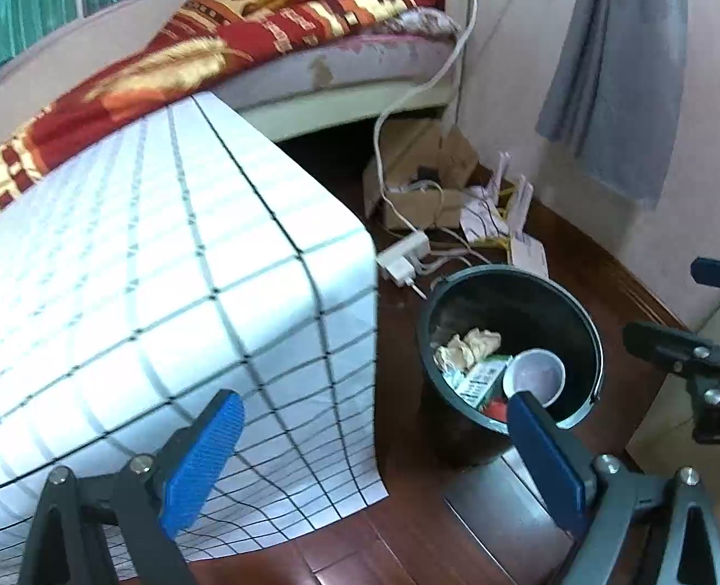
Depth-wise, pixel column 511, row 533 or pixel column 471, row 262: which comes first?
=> pixel column 511, row 533
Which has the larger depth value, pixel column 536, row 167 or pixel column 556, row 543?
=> pixel column 536, row 167
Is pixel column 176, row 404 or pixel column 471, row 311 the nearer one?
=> pixel column 176, row 404
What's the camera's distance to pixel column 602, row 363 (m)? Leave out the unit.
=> 0.321
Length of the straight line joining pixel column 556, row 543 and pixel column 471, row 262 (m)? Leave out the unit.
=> 0.642
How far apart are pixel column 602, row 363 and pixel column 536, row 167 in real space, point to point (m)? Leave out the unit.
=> 0.677
